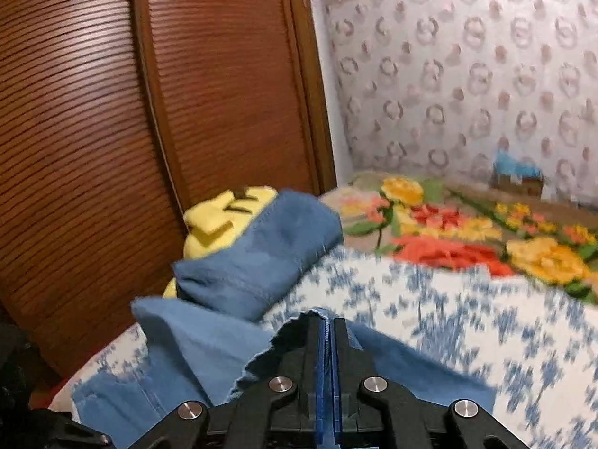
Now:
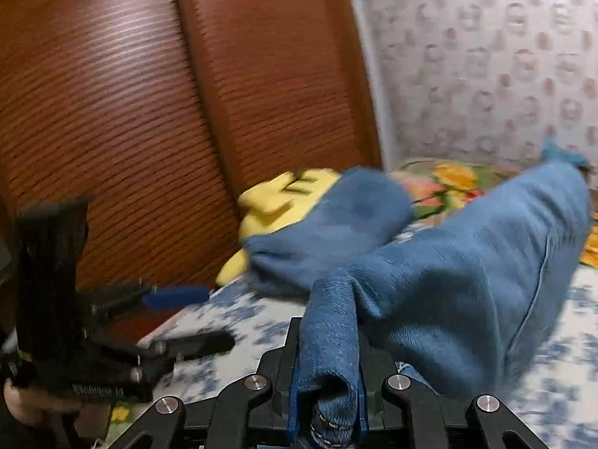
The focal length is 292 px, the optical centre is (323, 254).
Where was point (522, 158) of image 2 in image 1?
[474, 170]
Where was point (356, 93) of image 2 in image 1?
[307, 108]
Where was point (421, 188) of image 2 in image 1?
[367, 203]
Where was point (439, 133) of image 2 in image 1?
[391, 146]
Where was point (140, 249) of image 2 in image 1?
[90, 267]
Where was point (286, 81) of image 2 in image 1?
[236, 97]
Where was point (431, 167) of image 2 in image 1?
[379, 181]
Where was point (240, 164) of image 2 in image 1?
[185, 181]
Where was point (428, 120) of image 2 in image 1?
[380, 134]
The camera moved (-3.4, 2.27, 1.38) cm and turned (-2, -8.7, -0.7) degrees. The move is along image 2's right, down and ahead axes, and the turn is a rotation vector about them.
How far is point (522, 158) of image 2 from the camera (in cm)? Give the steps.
Same point in image 1: (474, 170)
Lens distortion: too large to triangulate
Depth by eye ≈ 155.6 cm
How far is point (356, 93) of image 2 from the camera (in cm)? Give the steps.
Same point in image 1: (307, 108)
Lens distortion: too large to triangulate
Depth by eye ≈ 118.5 cm
